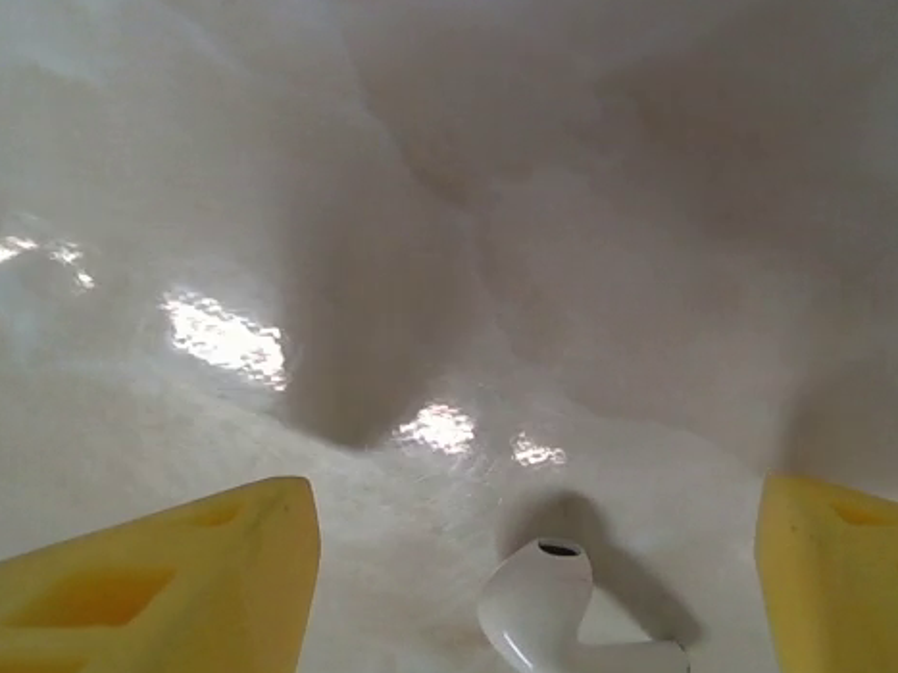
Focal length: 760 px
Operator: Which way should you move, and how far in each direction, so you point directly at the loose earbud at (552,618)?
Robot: The move is 0.2 centimetres to the right and 1.4 centimetres down.
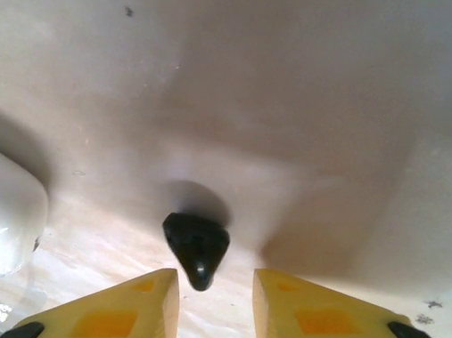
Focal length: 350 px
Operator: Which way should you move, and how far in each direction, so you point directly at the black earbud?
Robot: The move is 0.5 centimetres to the left and 1.6 centimetres up.
